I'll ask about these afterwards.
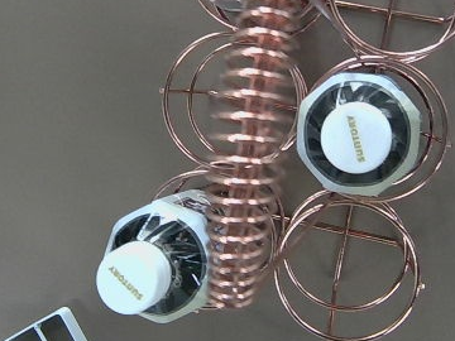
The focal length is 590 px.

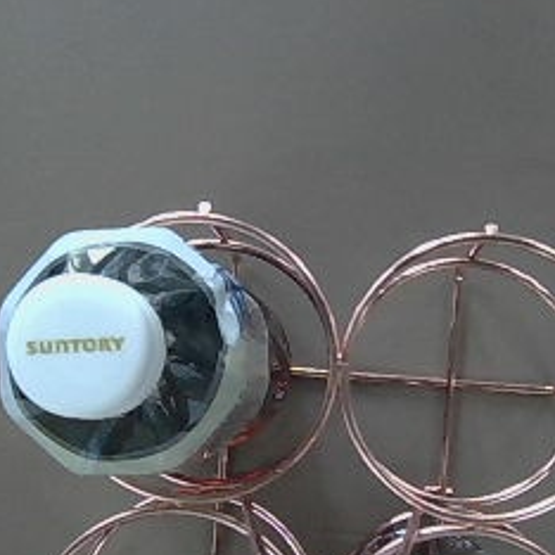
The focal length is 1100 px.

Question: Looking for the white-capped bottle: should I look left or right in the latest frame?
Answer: left

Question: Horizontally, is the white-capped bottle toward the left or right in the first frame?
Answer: left

